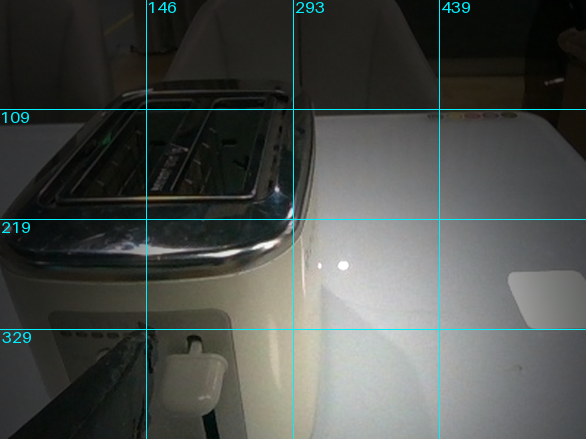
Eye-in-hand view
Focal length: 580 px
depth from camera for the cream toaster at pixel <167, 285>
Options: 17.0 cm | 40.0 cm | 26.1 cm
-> 26.1 cm
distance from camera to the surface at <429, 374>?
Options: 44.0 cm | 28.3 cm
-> 44.0 cm
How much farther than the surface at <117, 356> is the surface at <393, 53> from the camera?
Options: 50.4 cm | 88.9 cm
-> 88.9 cm
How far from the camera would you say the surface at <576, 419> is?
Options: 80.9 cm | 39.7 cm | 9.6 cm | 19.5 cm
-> 39.7 cm
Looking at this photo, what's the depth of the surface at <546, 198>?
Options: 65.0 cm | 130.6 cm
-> 65.0 cm
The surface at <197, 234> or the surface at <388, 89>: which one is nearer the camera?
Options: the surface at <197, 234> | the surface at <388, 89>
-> the surface at <197, 234>
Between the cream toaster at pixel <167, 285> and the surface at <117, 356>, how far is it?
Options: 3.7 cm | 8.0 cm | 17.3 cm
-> 17.3 cm
